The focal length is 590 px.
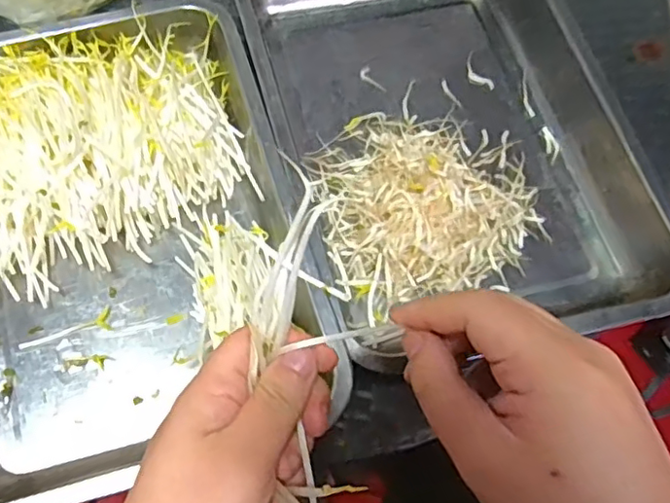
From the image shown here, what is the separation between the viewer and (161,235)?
0.424 meters

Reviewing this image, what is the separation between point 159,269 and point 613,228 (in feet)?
1.110

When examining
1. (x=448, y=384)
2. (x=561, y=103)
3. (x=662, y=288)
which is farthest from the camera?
(x=561, y=103)

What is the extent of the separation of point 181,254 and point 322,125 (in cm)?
16.1

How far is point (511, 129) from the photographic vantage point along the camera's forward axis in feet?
1.703

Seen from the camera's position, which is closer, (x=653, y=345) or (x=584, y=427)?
(x=584, y=427)

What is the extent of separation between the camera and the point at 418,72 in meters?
0.524

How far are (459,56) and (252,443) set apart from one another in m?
0.409

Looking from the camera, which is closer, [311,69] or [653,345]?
[311,69]

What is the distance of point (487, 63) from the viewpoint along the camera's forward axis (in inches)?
21.29

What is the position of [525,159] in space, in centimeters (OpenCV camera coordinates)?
(14.7, -7.4, 50.9)

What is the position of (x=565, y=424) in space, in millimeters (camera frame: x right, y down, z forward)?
(79, 61, 228)

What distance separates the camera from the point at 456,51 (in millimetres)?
539

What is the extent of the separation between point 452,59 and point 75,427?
424mm

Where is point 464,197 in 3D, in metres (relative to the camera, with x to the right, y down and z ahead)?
(0.092, -0.040, 0.466)

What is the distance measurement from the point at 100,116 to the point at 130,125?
2.2cm

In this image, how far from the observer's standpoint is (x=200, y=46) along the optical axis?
0.469 meters

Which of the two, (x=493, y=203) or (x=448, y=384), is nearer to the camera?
(x=448, y=384)

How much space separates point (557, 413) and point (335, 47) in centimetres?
38.1

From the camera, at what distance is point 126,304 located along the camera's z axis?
1.316 ft

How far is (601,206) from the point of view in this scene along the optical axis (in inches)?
19.46

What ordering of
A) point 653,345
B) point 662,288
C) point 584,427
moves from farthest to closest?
point 653,345, point 662,288, point 584,427

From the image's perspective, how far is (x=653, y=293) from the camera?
0.465 metres
